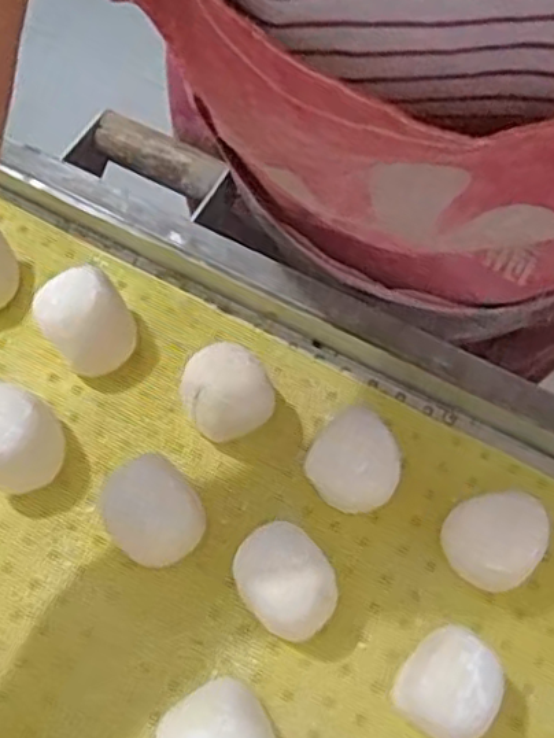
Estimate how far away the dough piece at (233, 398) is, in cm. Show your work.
Edges: (203, 347), (247, 434)
Actual size ≈ 6.0 cm
Size in the image = √((247 − 203)² + (434 − 347)²) = 97 px
Focal length ≈ 780 px
Distance from the camera = focal length × actual size ÷ size in the image = 780 × 6.0 ÷ 97 = 48.2 cm
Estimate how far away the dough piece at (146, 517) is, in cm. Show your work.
Edges: (119, 465), (182, 559)
Actual size ≈ 6.7 cm
Size in the image = √((182 − 119)² + (559 − 465)²) = 113 px
Distance from the camera = focal length × actual size ÷ size in the image = 780 × 6.7 ÷ 113 = 46.2 cm
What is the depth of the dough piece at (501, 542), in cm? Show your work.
Edges: (439, 537), (550, 537)
Actual size ≈ 6.6 cm
Size in the image = 550 − 439 = 111 px
Distance from the camera = focal length × actual size ÷ size in the image = 780 × 6.6 ÷ 111 = 46.4 cm
